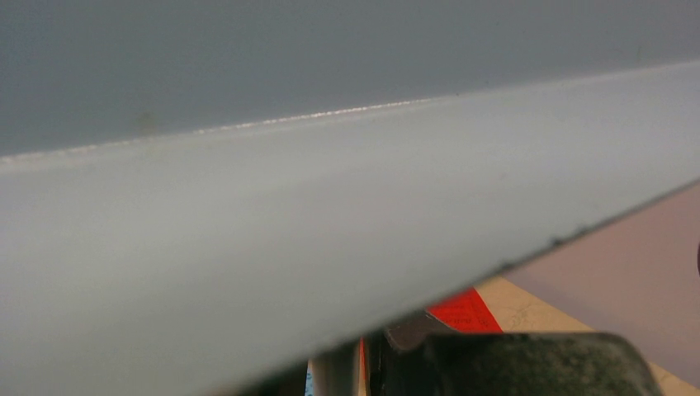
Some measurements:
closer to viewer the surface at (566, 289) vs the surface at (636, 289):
the surface at (636, 289)
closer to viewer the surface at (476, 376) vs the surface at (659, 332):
the surface at (476, 376)
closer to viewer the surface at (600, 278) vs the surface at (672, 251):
the surface at (672, 251)
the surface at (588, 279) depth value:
65 centimeters
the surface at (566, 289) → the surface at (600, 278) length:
7 centimeters
